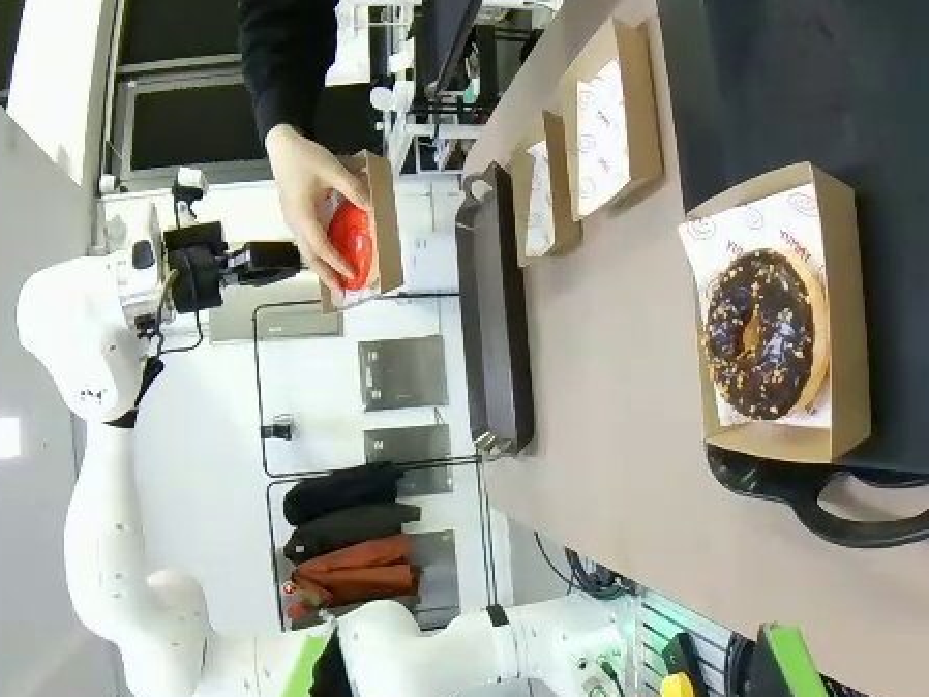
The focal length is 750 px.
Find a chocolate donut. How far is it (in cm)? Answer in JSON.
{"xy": [768, 348], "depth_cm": 38.1}
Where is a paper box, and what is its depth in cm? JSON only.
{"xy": [547, 230], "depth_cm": 78.0}
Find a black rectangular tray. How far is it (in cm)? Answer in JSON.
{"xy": [878, 54], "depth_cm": 30.5}
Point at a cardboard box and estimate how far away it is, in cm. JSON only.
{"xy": [611, 61], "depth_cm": 56.4}
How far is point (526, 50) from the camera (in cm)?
296.5
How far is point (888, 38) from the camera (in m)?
0.296
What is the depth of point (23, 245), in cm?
283.0
